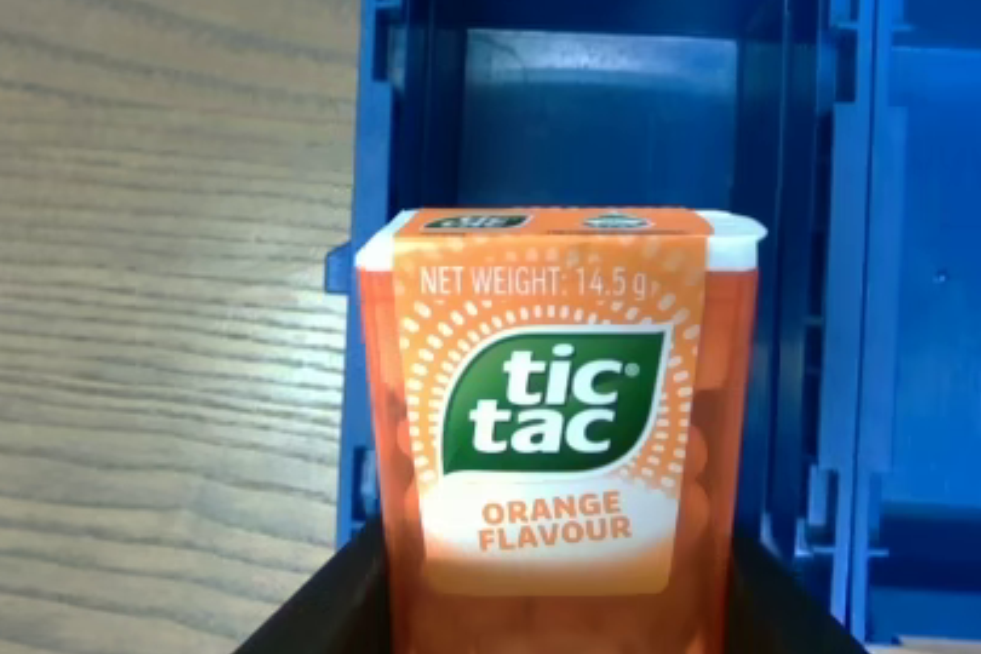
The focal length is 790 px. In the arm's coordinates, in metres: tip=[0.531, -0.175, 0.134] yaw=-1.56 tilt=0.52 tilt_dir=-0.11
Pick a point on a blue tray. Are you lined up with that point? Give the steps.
Blue tray: pixel (609, 107)
Going straight down, the gripper lands at: (544, 568)
Offset right in the image ~ 0.018 m
Offset up in the image ~ 0.091 m
Image right, in the arm's axes = (cos(yaw), sin(yaw)) = (cos(-1.56), sin(-1.56)) = (0.011, -1.000)
Image up, in the arm's axes = (-sin(yaw), cos(yaw)) = (1.000, 0.011)
Move = offset right * image right + offset up * image up = 0.018 * (0.011, -1.000) + 0.091 * (1.000, 0.011) = (0.091, -0.017) m
Target = tip + move = (0.531, -0.175) + (0.091, -0.017) = (0.622, -0.192) m
Length of the move = sqrt(0.091**2 + (-0.017)**2) = 0.093 m
Lined up (within 0.02 m)? 0.093 >= 0.02, so no
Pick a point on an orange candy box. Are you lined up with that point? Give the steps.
Orange candy box: pixel (560, 444)
Going straight down, the gripper lands at: (544, 568)
Offset right in the image ~ 0.001 m
Offset up in the image ~ 0.020 m
Image right, in the arm's axes = (cos(yaw), sin(yaw)) = (cos(-1.56), sin(-1.56)) = (0.011, -1.000)
Image up, in the arm's axes = (-sin(yaw), cos(yaw)) = (1.000, 0.011)
Move = offset right * image right + offset up * image up = 0.001 * (0.011, -1.000) + 0.020 * (1.000, 0.011) = (0.020, -0.001) m
Target = tip + move = (0.531, -0.175) + (0.020, -0.001) = (0.551, -0.176) m
Length of the move = sqrt(0.020**2 + (-0.001)**2) = 0.02002 m
Lined up (within 0.02 m)? 0.02002 >= 0.02, so no
